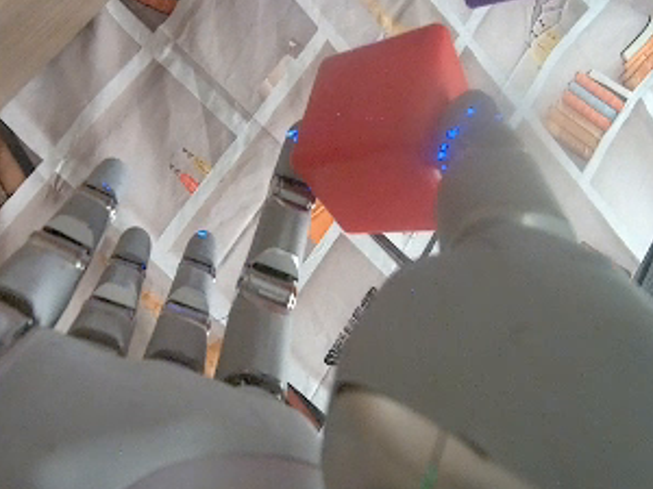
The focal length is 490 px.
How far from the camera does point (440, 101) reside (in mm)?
128

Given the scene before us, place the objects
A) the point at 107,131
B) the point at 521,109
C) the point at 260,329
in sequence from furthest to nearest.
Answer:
the point at 521,109, the point at 107,131, the point at 260,329

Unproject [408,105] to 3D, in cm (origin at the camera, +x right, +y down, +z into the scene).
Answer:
(1.9, -3.3, 13.0)

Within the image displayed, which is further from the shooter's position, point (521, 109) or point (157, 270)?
point (521, 109)

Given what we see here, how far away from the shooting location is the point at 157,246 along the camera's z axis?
0.53 metres

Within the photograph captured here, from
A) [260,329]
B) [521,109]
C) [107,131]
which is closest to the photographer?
[260,329]

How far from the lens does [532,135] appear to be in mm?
787

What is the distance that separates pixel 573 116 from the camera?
0.82 m

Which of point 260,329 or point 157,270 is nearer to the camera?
point 260,329

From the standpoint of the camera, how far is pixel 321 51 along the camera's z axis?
24.47 inches

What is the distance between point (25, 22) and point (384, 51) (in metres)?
0.38

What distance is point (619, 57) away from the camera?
857 mm

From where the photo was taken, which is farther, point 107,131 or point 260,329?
point 107,131

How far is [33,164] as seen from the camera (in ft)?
1.55

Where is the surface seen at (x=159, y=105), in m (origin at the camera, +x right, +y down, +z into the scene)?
(-0.197, -0.151, 0.545)

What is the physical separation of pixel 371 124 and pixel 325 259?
0.49m

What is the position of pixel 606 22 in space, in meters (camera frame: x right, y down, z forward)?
(0.419, -0.318, 0.849)

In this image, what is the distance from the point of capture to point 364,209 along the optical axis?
14.9cm

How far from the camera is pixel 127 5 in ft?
1.77

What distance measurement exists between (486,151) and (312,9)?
580 mm

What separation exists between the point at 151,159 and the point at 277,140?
0.508 ft

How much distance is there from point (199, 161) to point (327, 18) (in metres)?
0.24

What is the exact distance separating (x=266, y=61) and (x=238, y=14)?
62mm
